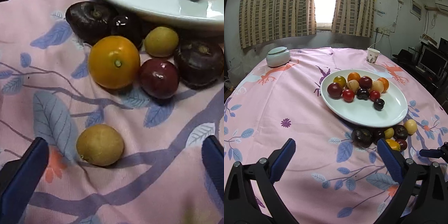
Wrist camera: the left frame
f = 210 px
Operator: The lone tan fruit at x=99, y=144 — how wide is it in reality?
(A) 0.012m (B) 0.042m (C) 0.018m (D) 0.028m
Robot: D
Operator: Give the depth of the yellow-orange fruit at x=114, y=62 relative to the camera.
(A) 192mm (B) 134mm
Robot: B
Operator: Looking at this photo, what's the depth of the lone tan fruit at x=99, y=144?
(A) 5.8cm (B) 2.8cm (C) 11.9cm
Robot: C
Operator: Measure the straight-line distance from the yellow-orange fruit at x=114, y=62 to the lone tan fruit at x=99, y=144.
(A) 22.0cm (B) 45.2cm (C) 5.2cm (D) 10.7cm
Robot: C
